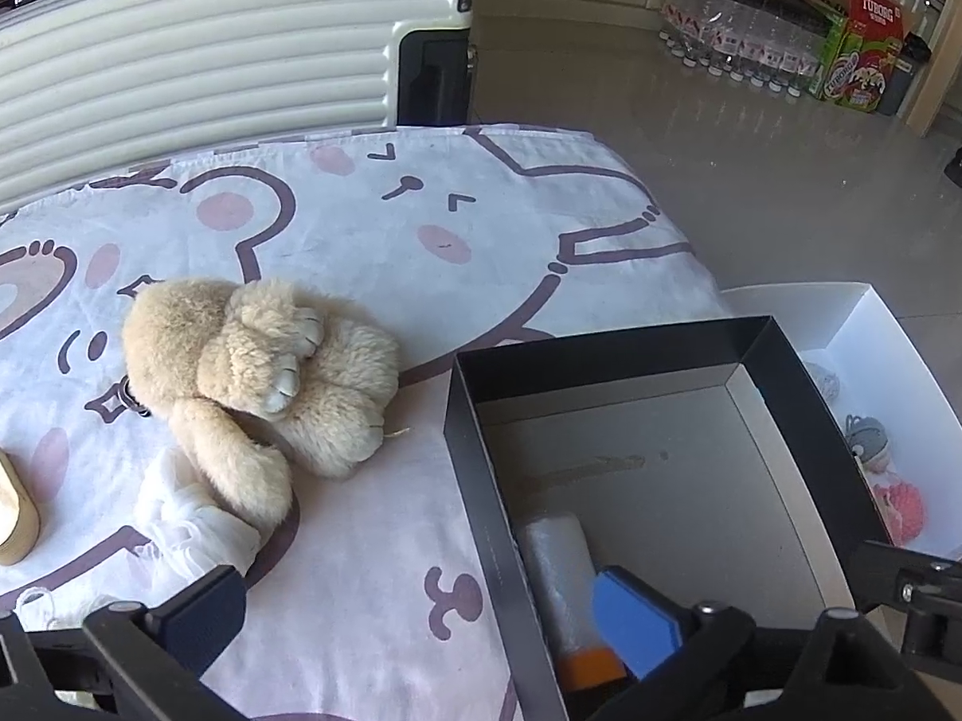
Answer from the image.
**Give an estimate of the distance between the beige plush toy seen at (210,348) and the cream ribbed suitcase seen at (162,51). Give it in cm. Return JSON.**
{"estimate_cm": 30.5}

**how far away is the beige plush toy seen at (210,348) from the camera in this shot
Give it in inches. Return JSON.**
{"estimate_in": 10.9}

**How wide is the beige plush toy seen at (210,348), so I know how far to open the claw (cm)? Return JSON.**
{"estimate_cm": 11.4}

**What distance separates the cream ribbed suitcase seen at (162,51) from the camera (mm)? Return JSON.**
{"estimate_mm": 374}

